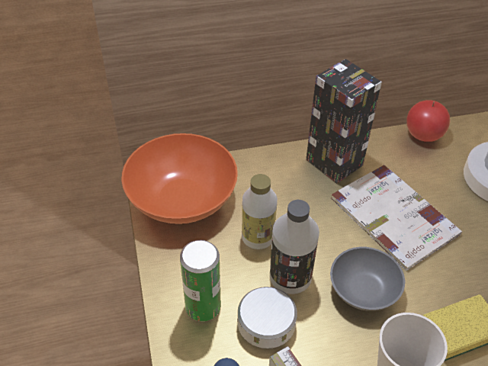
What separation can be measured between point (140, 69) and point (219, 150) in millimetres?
350

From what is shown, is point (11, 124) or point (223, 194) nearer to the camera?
point (223, 194)

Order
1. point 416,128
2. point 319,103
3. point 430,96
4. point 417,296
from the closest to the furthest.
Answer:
point 417,296
point 319,103
point 416,128
point 430,96

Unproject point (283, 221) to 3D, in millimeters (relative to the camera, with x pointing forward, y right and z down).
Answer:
(872, 54, 53)

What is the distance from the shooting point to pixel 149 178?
108.7 cm

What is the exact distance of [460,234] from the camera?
3.376ft

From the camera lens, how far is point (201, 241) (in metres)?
0.851

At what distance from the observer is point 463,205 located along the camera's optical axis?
1074mm

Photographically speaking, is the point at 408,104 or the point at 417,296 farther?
the point at 408,104

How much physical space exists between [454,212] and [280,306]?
0.367 m

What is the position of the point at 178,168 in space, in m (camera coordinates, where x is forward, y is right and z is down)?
(1.109, -0.115, -0.025)

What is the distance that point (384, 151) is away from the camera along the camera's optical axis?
1159 millimetres

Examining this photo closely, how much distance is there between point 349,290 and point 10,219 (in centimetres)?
135.4

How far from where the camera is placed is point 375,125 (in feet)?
5.302

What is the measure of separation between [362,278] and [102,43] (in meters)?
0.693

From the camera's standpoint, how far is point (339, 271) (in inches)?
37.92

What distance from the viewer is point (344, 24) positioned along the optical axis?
53.46 inches
